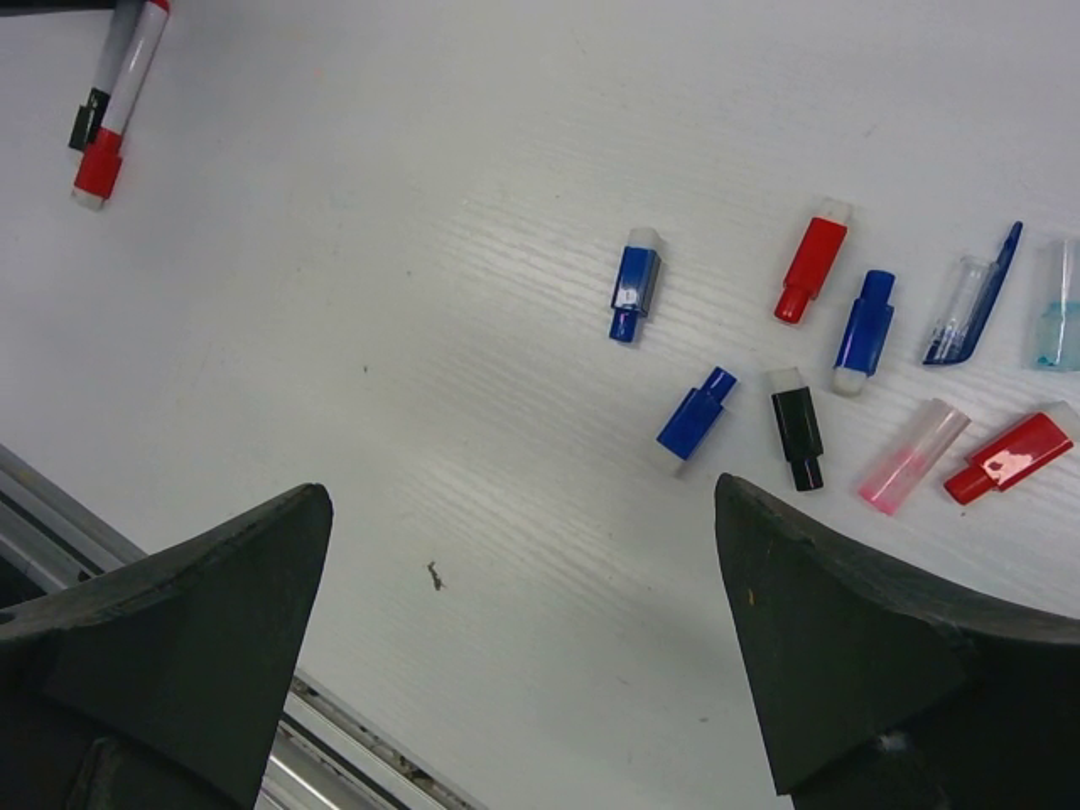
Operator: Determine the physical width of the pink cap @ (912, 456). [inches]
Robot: 0.5 inches
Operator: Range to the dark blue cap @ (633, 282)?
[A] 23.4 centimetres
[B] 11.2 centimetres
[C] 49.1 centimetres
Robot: A
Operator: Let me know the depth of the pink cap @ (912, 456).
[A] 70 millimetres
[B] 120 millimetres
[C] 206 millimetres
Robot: C
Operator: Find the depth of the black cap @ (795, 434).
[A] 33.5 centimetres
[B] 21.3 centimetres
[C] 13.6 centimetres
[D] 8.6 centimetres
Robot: B
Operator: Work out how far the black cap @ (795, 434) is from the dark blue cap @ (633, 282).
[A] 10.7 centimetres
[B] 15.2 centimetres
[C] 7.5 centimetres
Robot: C
